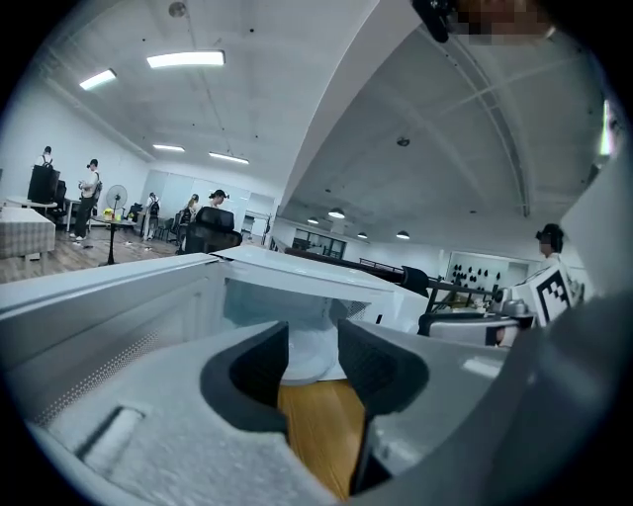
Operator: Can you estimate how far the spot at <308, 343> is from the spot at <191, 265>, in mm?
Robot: About 361 mm
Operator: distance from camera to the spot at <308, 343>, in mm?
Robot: About 374 mm
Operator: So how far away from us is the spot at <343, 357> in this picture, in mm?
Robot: About 88 mm
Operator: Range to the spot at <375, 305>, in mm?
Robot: About 286 mm
